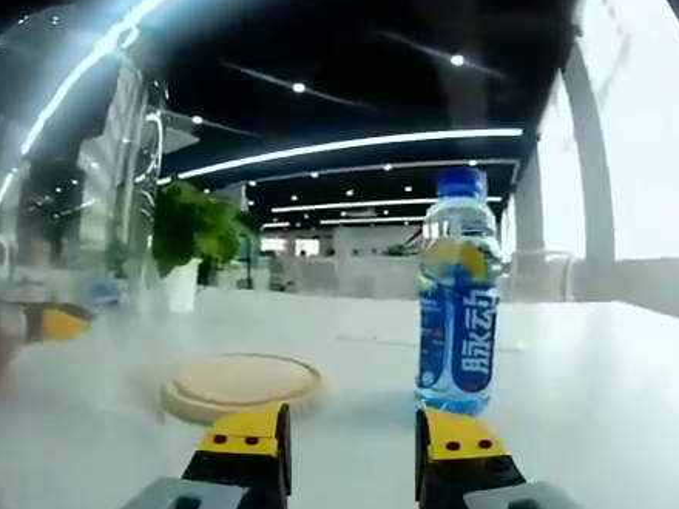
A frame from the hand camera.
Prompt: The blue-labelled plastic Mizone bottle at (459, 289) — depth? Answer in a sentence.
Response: The blue-labelled plastic Mizone bottle at (459, 289) is at a depth of 235 mm.

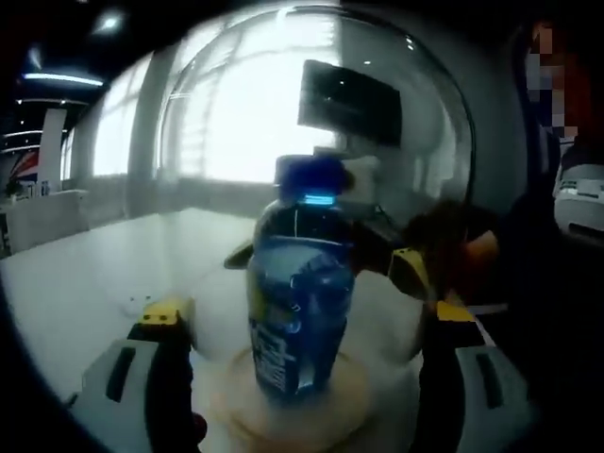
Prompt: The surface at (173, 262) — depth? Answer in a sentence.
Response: The surface at (173, 262) is at a depth of 407 mm.

